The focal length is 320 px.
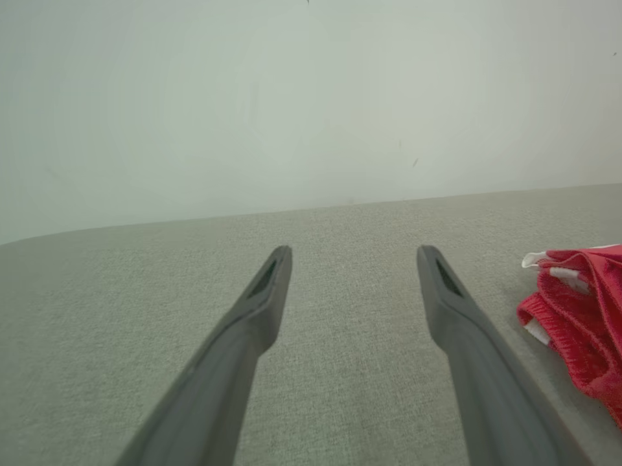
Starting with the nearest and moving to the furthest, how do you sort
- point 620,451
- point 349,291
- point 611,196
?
point 620,451 < point 349,291 < point 611,196

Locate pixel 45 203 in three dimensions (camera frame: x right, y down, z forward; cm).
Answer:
(-41.0, -4.6, 52.3)

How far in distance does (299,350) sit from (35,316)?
20.9 cm

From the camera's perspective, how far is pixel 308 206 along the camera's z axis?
1.862 ft

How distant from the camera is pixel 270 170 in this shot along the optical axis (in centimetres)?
53.0

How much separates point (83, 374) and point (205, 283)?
95mm

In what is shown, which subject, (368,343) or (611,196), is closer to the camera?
(368,343)

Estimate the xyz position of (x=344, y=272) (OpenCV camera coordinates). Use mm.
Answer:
(28, 33, 267)

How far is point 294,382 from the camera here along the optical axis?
187 mm

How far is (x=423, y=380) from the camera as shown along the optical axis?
0.180 meters

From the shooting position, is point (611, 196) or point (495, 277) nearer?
point (495, 277)

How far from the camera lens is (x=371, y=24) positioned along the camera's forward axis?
0.440 m

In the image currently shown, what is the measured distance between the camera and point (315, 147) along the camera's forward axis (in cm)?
51.8

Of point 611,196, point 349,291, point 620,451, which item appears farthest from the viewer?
point 611,196

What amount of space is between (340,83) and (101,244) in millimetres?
377

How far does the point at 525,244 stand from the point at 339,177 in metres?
0.323

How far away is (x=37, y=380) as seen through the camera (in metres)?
0.208

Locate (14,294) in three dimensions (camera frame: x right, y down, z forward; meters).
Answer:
(-0.252, 0.052, 0.290)

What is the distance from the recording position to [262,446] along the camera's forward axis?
162 mm

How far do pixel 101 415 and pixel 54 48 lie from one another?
1.551 ft

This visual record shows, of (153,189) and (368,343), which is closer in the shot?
(368,343)

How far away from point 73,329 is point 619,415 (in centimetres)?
34.2

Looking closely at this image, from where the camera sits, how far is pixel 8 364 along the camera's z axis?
0.727 feet
